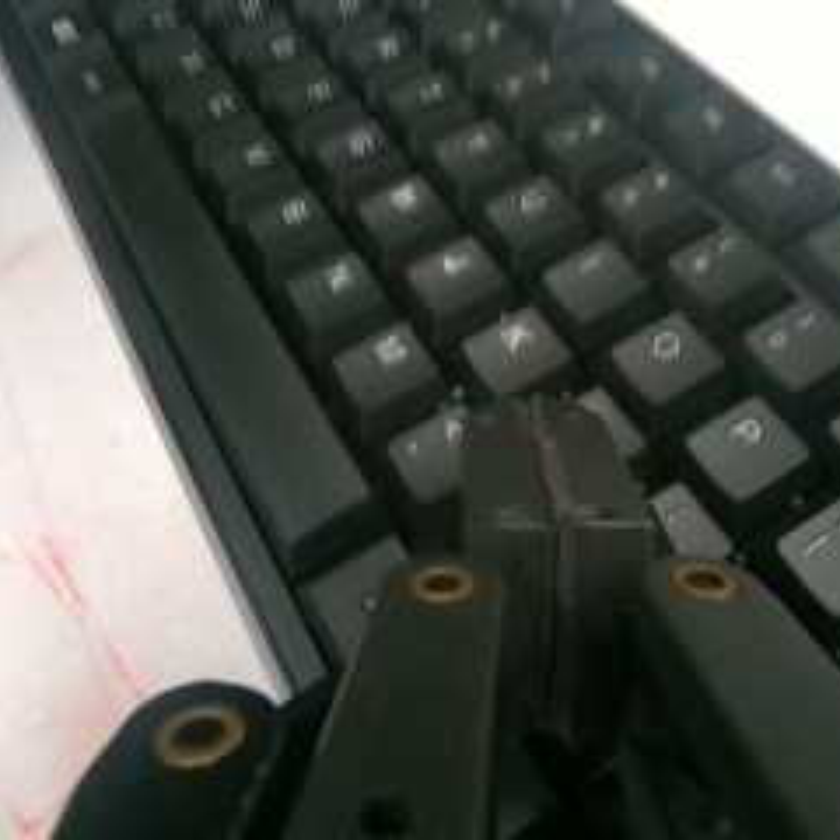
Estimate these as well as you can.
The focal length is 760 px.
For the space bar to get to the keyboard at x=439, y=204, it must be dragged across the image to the right.
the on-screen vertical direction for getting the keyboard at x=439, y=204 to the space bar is down
